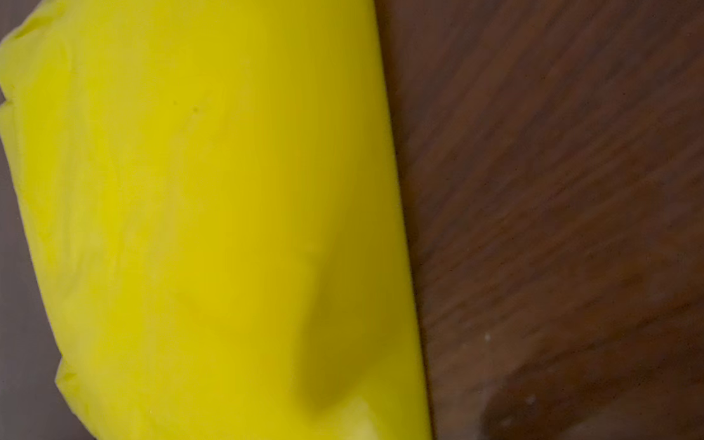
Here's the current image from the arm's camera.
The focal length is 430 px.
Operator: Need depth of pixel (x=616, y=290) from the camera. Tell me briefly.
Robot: Close to 0.073 m.
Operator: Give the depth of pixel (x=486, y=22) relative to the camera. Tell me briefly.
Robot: About 0.078 m.
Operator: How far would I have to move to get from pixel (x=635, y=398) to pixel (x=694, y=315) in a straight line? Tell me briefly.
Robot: My estimate is 0.017 m.
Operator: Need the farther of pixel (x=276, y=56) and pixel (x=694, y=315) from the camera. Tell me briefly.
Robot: Pixel (x=276, y=56) is more distant.
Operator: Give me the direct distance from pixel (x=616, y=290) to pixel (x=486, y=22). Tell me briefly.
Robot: They're about 0.050 m apart.
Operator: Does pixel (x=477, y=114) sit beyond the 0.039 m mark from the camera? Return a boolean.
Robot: true
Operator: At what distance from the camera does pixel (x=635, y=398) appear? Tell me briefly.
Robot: 0.074 m or so.
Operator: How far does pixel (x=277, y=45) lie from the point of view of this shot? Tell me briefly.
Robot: Roughly 0.092 m.
